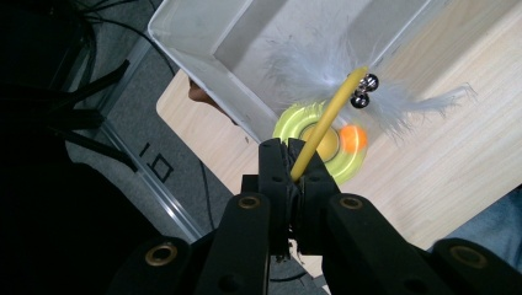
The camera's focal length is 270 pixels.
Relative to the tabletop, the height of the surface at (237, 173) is 0.0 centimetres.
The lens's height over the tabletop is 52.4 centimetres.
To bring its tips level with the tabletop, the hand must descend 41.5 centimetres.
